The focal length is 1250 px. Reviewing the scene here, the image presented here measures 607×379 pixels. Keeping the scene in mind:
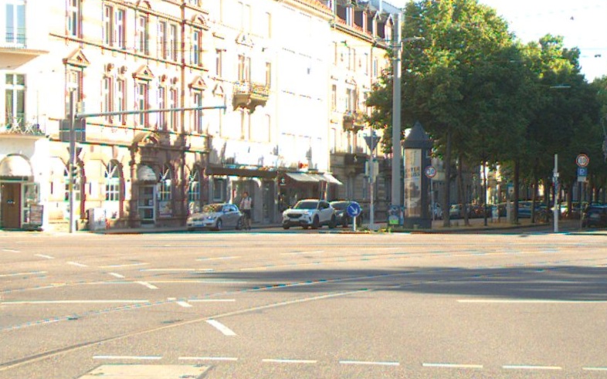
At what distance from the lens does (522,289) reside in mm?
18519

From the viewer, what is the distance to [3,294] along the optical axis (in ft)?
58.2

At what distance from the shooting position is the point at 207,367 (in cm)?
1017

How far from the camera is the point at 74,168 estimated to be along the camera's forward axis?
192ft

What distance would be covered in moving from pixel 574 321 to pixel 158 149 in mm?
57581

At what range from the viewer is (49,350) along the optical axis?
37.5 feet

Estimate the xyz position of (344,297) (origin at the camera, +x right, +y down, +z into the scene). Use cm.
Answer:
(55, 140, 1698)

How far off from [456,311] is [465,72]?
54.3 m

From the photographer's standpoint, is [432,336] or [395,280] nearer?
[432,336]

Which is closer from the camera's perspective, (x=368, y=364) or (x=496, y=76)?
(x=368, y=364)

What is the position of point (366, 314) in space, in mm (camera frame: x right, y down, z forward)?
(742, 1406, 14724)

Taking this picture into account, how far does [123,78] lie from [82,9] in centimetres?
528

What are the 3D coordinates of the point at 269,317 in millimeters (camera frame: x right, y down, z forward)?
(-388, 1388, 14288)

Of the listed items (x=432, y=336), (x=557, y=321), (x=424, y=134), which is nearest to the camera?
(x=432, y=336)

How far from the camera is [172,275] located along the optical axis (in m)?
21.4

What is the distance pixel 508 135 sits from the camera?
74.5 metres

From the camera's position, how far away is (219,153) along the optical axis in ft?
257

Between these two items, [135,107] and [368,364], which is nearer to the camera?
[368,364]

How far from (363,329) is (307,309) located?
7.30 feet

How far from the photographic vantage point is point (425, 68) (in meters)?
67.2

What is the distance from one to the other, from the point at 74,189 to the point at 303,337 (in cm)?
4759

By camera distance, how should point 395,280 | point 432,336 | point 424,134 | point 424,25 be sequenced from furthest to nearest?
point 424,25, point 424,134, point 395,280, point 432,336

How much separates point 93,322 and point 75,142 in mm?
46017
